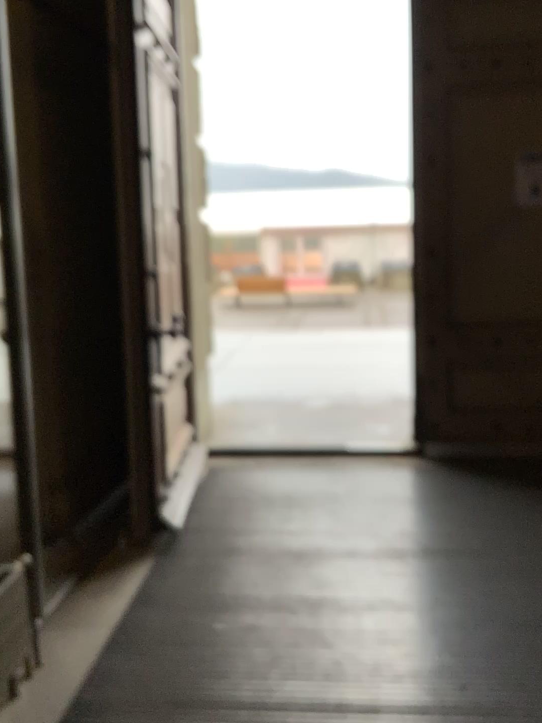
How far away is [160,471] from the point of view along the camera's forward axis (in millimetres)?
4009

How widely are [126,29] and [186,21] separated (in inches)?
56.7

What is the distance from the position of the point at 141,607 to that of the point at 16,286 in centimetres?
128

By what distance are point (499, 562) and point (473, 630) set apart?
1.94 feet

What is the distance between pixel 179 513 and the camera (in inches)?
162

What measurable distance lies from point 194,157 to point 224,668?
299 cm

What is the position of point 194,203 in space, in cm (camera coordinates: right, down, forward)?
(-45, -92, 477)

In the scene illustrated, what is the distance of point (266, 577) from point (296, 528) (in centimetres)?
54

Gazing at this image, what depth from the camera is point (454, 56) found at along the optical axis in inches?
182

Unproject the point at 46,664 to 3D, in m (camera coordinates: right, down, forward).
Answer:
(-0.73, 0.99, 2.76)

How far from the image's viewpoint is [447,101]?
4.62 metres

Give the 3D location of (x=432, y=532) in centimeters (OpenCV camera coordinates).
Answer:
(73, 77, 376)

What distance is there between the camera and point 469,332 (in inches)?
189

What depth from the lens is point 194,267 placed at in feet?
15.9

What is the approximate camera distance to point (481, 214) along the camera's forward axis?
4.67m

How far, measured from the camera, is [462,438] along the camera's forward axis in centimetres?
487

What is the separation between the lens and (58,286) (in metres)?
3.92

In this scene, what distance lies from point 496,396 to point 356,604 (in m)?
2.08
